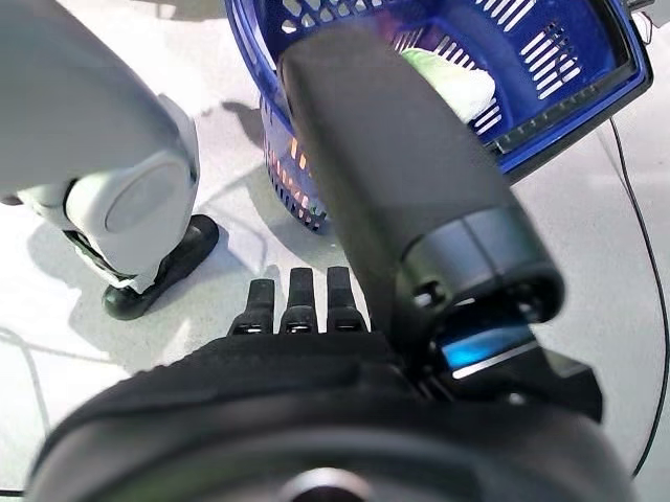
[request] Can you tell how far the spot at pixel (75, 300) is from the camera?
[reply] 46.3 cm, roughly.
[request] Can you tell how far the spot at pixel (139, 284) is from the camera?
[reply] 42.3 cm, roughly.
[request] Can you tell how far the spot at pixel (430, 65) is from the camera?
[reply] 42.8 cm, roughly.
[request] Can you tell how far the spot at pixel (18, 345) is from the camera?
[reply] 43.3 cm, roughly.
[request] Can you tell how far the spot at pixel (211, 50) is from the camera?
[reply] 59.1 cm, roughly.
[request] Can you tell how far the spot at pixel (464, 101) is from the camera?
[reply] 45.5 cm, roughly.
